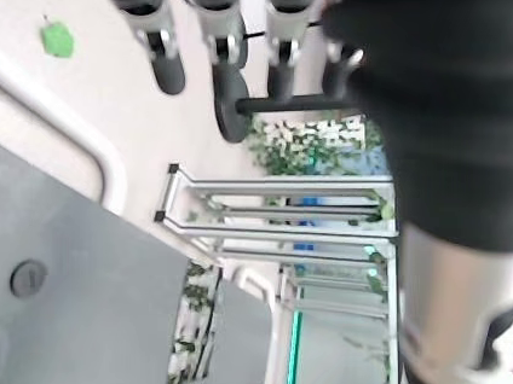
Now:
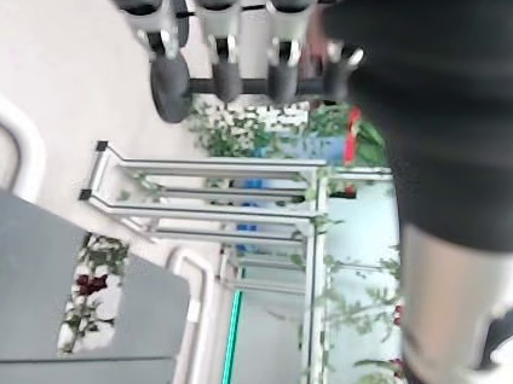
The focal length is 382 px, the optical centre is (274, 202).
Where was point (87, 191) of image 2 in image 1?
[161, 212]
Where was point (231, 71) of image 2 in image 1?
moved
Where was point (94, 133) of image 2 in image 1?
[166, 156]
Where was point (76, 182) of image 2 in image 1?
[152, 204]
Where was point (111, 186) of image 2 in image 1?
[181, 207]
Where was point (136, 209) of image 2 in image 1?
[204, 229]
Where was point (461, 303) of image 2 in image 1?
on the gripper
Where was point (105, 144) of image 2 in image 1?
[176, 166]
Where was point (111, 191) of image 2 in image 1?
[182, 212]
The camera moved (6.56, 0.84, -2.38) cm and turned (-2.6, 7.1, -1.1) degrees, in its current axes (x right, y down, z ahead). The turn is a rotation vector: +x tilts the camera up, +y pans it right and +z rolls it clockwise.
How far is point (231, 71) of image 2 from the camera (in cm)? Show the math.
Same point in image 1: it moved, so can't triangulate
Depth ≈ 17.3 cm
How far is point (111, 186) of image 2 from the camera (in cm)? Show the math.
Same point in image 1: (181, 207)
Lens distortion: small
Corrected for the turn = (181, 207) rotated by (2.6, -7.1, 1.1) degrees = (129, 187)
Disparity in x = 129 - 111 = 18 px
Pixels from centre = 129 - 274 = -145 px
Depth = (focal length × move right - pixels from centre × move ahead) / disparity = (382 × 6.56 - (-145) × (-2.38)) / 18 = (2505.92 - 345.1) / 18 = 2160.82 / 18 = 120.0 cm
